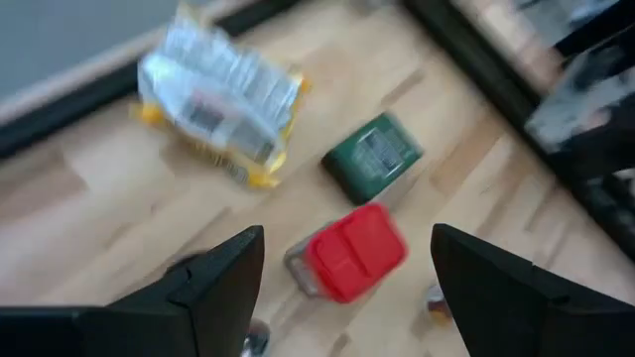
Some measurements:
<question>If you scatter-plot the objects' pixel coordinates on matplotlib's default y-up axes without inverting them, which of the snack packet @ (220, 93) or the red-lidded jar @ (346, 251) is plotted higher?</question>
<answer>the red-lidded jar</answer>
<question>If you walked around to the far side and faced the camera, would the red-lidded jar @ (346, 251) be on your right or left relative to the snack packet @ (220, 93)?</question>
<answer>left</answer>
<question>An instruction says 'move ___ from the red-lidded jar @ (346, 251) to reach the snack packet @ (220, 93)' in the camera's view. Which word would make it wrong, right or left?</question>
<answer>right</answer>
